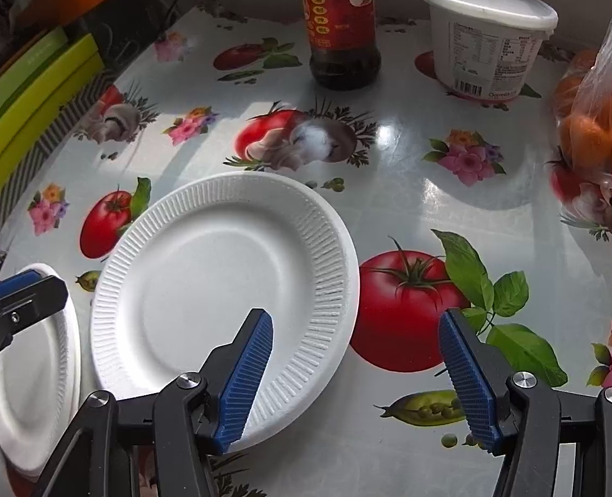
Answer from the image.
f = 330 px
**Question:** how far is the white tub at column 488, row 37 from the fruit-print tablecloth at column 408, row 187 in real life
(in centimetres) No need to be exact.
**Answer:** approx. 13 centimetres

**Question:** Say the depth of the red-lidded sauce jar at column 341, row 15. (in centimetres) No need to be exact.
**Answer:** approx. 20 centimetres

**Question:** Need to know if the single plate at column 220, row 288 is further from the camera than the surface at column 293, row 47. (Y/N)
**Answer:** N

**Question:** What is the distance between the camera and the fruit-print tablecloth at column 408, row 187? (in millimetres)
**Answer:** approx. 199 millimetres

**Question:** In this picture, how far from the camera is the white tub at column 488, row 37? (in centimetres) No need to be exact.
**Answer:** approx. 17 centimetres

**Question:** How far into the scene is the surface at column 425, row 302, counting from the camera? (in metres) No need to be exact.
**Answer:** approx. 0.16 metres

